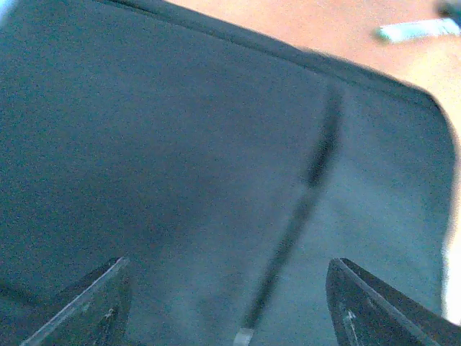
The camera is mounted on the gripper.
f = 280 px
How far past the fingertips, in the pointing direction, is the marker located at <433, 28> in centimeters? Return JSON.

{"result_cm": 33}

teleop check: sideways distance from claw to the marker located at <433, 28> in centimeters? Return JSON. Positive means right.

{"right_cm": 26}

